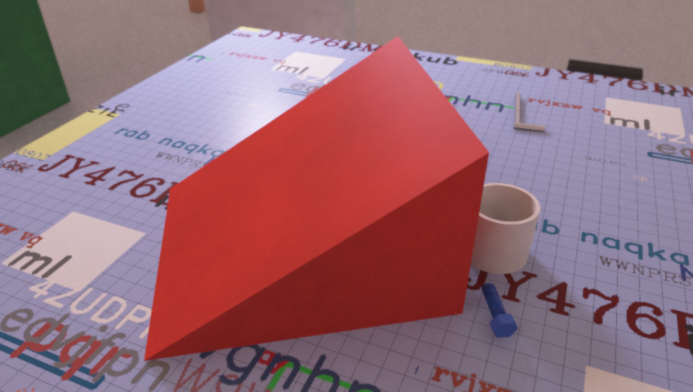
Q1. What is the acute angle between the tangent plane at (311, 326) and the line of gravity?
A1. 0°

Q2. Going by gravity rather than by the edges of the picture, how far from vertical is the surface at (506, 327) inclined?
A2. 1°

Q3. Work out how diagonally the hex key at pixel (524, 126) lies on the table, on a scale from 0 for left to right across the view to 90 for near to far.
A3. 75°

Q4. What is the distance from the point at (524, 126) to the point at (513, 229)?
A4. 14.9 cm

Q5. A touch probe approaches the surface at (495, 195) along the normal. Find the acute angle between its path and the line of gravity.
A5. 90°

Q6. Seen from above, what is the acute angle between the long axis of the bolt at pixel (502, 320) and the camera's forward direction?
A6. 4°

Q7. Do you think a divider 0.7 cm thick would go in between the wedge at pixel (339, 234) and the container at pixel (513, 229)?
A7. yes

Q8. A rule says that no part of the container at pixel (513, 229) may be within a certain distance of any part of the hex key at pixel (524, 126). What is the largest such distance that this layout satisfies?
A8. 11.5 cm

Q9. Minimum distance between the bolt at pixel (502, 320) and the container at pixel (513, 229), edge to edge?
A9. 1.4 cm

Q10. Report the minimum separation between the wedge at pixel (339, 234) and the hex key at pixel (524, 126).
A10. 9.6 cm

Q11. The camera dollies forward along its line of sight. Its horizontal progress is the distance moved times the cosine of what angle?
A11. 35°

